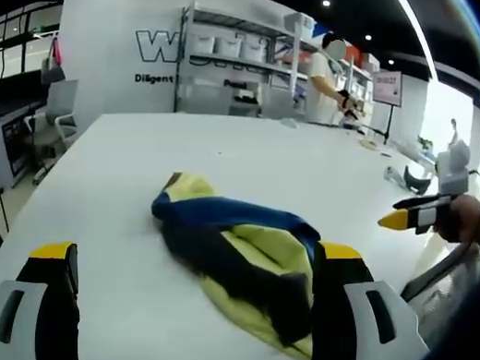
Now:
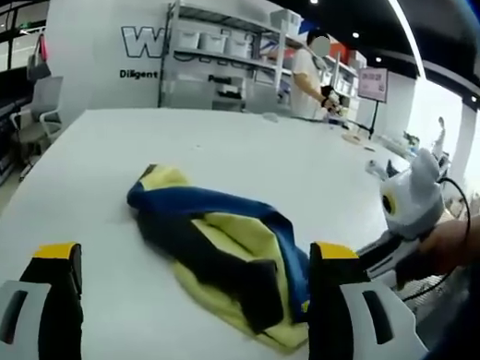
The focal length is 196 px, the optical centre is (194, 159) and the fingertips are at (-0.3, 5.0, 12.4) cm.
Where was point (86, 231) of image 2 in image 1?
[104, 241]
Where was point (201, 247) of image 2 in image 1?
[232, 261]
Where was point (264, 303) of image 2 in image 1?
[293, 316]
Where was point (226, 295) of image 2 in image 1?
[257, 310]
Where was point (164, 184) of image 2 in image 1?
[191, 194]
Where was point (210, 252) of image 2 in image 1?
[241, 266]
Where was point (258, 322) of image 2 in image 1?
[287, 335]
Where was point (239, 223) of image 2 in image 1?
[269, 236]
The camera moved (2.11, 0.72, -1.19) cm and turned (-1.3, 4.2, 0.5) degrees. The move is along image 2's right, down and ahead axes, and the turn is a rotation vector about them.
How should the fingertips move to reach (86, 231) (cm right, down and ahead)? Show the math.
In image 1: (104, 241)
Lens distortion: too large to triangulate
Depth by eye ≈ 25.1 cm
Right of the camera ≈ -16.5 cm
Down from the camera ≈ 10.9 cm
Offset = (right, down, depth) - fingertips = (-16.5, 10.9, 25.1) - (-0.3, 5.0, 12.4) = (-16.2, 5.9, 12.7) cm
Is that point where the fingertips would close? no
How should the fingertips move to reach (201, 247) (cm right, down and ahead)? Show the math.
In image 1: (232, 261)
Lens distortion: too large to triangulate
Depth by eye ≈ 21.3 cm
Right of the camera ≈ 0.8 cm
Down from the camera ≈ 10.3 cm
Offset = (right, down, depth) - fingertips = (0.8, 10.3, 21.3) - (-0.3, 5.0, 12.4) = (1.1, 5.3, 8.9) cm
Is that point where the fingertips would close? no
